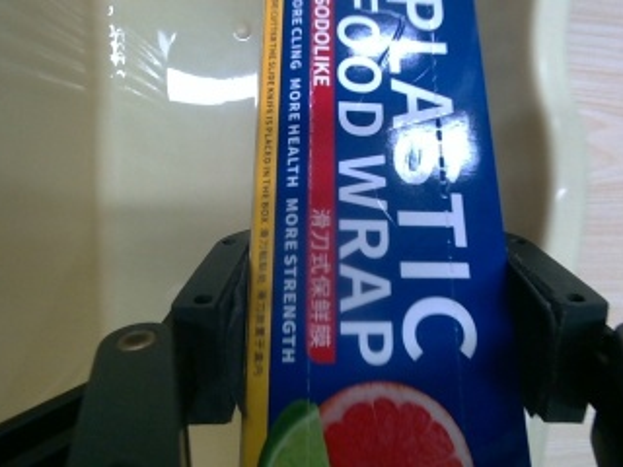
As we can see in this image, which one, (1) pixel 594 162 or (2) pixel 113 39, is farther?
(1) pixel 594 162

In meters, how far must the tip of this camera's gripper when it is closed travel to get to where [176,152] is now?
0.14

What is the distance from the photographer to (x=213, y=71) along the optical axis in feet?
0.70

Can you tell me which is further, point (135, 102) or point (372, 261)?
point (135, 102)

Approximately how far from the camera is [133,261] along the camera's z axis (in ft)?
0.74

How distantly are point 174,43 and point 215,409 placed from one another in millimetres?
187

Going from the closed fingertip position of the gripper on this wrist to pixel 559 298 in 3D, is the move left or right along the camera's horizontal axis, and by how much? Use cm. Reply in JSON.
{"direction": "right", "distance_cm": 2.9}

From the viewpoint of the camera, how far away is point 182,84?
0.696 feet

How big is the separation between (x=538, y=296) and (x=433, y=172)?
0.03 m

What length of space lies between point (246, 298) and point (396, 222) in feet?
0.11

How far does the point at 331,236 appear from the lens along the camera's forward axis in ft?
0.28

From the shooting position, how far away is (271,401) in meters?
0.08

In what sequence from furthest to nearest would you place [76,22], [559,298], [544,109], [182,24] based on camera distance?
[544,109] > [182,24] > [76,22] > [559,298]

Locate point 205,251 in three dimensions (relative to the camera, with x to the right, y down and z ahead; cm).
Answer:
(-5.7, 1.0, 23.0)

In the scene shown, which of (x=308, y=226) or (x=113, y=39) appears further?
(x=113, y=39)

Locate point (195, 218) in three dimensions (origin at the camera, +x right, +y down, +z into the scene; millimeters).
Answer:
(-61, -8, 226)

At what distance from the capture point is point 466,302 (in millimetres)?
85

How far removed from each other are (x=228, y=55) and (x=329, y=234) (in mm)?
161

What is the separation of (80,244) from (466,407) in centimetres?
18.5

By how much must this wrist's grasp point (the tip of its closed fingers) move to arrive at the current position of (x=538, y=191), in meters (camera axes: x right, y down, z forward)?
(0.127, -0.033, 0.144)

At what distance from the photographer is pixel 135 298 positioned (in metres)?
0.23

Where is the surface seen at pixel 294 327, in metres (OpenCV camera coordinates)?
(-0.003, 0.018, 0.082)

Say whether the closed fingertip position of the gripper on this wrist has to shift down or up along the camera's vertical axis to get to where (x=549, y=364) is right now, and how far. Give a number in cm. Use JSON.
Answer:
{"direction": "down", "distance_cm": 1.7}

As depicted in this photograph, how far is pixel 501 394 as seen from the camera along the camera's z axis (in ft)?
0.27

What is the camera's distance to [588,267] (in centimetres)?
26.8

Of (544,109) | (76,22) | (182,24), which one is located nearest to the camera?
(76,22)

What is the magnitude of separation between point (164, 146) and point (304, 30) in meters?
0.14
